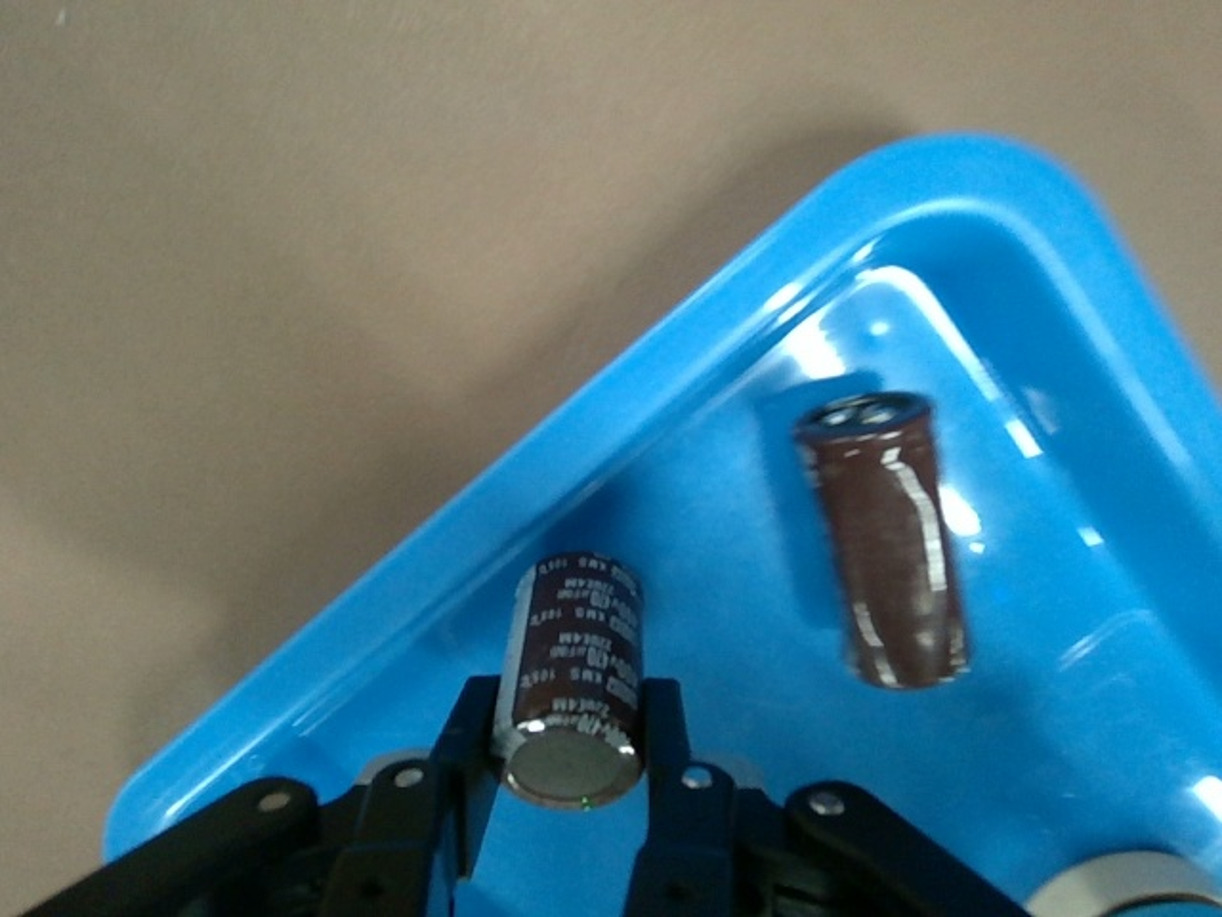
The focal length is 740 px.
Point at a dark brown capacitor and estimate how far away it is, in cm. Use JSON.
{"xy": [573, 681], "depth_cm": 13.8}
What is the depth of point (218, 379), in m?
0.172
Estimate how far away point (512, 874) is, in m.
0.210
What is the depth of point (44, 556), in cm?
18.4
